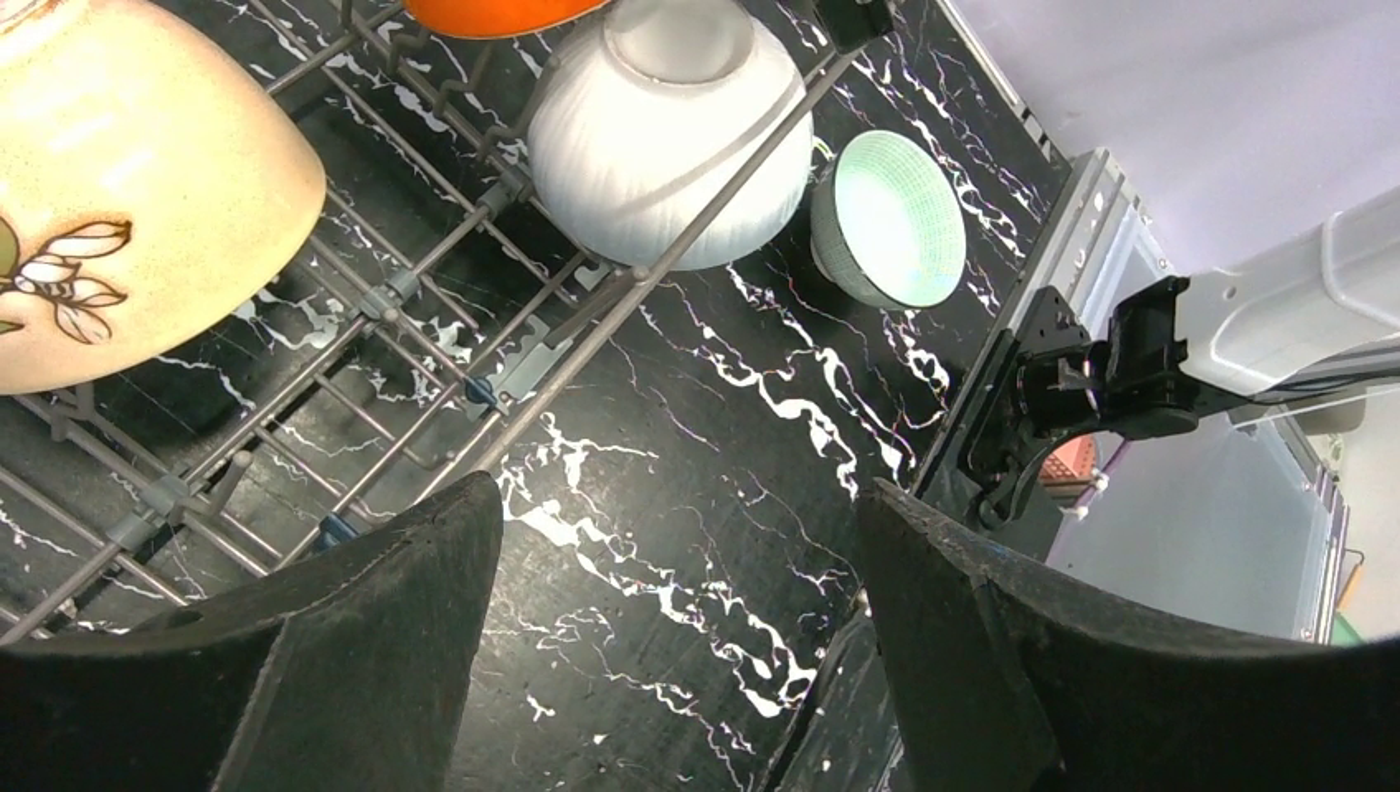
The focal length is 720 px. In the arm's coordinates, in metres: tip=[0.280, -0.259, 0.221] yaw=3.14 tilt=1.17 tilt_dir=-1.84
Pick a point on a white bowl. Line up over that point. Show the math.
White bowl: at (667, 89)
Where the gripper would land: (443, 526)
Gap right in the image ≈ 0.031 m
Gap up in the image ≈ 0.143 m
Image right, in the arm's axes = (cos(yaw), sin(yaw)) = (cos(3.14), sin(3.14)) = (-1.000, 0.002)
Image up, in the arm's axes = (-sin(yaw), cos(yaw)) = (-0.002, -1.000)
Move = gap right * image right + gap up * image up = 0.031 * (-1.000, 0.002) + 0.143 * (-0.002, -1.000) = (-0.031, -0.143) m
Goal = tip + move = (0.280, -0.259) + (-0.031, -0.143) = (0.249, -0.402) m
Distance to move = sqrt((-0.031)^2 + (-0.143)^2) = 0.146 m
Lined up before moving (within 0.02 m)? 0.146 >= 0.02, so no
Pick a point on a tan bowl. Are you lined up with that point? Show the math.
Tan bowl: at (162, 177)
Where the gripper would land: (443, 526)
Gap right in the image ≈ -0.103 m
Gap up in the image ≈ 0.073 m
Image right, in the arm's axes = (cos(yaw), sin(yaw)) = (cos(3.14), sin(3.14)) = (-1.000, 0.002)
Image up, in the arm's axes = (-sin(yaw), cos(yaw)) = (-0.002, -1.000)
Move = gap right * image right + gap up * image up = -0.103 * (-1.000, 0.002) + 0.073 * (-0.002, -1.000) = (0.103, -0.073) m
Goal = tip + move = (0.280, -0.259) + (0.103, -0.073) = (0.383, -0.332) m
Distance to move = sqrt(0.103^2 + (-0.073)^2) = 0.126 m
Lined up (within 0.02 m)? 0.126 >= 0.02, so no
